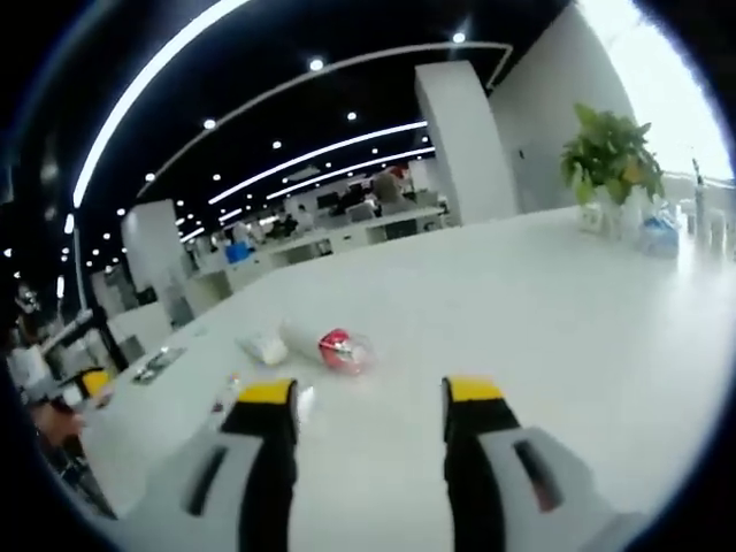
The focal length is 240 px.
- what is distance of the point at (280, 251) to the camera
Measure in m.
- About 2.72 m.
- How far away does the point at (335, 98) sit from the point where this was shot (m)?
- About 2.70 m from the camera.
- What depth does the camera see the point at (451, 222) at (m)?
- About 2.77 m from the camera.
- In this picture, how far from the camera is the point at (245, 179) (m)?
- Estimated at 4.29 m.
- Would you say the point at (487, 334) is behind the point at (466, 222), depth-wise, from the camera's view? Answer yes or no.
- No
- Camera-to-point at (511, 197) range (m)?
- Close to 2.21 m.
